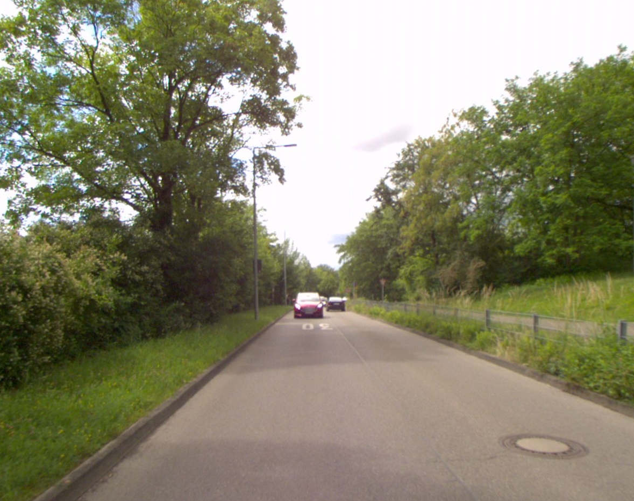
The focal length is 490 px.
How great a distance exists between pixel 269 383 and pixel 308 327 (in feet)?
44.5

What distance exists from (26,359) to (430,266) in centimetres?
4974

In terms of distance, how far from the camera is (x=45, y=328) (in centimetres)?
736

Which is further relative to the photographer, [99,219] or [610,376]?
[99,219]

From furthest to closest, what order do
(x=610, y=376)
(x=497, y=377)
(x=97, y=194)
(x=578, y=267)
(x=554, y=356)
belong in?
(x=578, y=267)
(x=97, y=194)
(x=497, y=377)
(x=554, y=356)
(x=610, y=376)

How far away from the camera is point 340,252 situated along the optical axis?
65.2m

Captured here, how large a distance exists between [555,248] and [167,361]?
3268 cm

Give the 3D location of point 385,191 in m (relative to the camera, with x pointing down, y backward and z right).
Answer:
(-5.15, -45.15, 6.14)

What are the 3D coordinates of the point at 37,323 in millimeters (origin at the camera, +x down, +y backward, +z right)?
(1110, -7225, -4218)

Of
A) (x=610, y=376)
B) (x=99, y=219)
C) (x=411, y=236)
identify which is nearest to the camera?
(x=610, y=376)

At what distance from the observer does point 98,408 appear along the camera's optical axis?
584 cm

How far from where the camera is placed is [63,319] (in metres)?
8.39

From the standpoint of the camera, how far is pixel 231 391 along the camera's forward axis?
8098 millimetres

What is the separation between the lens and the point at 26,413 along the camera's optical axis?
5.66 meters

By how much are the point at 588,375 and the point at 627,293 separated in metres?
17.8

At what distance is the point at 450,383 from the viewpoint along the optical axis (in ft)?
27.5

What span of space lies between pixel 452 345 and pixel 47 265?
9.88 metres

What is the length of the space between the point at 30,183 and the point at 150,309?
8023 mm

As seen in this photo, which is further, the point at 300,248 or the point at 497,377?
the point at 300,248

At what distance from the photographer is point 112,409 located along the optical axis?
5707 mm

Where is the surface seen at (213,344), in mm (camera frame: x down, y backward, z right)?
(2287, -11608, -2507)

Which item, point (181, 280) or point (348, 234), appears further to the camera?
point (348, 234)

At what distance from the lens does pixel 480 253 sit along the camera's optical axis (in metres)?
40.6
